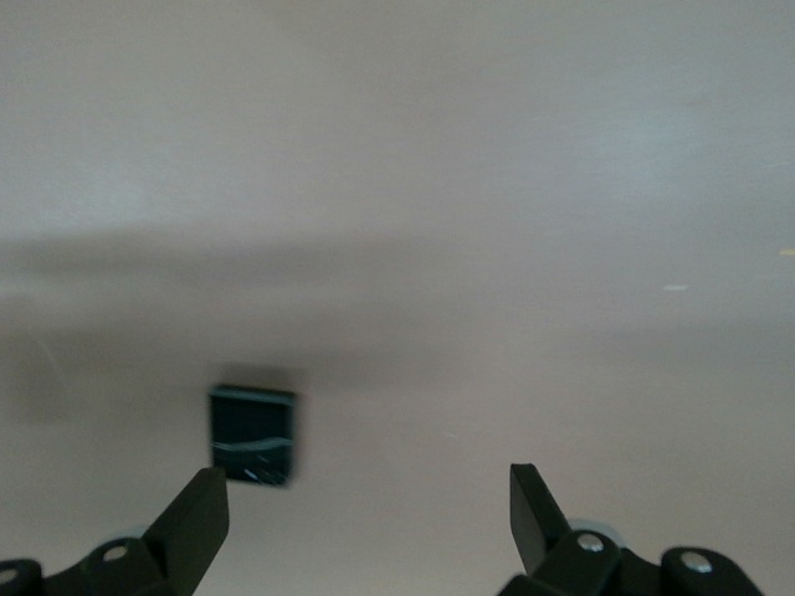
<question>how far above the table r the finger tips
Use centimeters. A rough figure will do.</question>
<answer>22 cm.</answer>
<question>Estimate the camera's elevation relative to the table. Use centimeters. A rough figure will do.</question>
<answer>37 cm.</answer>
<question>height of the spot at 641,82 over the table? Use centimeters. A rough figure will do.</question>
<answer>0 cm.</answer>
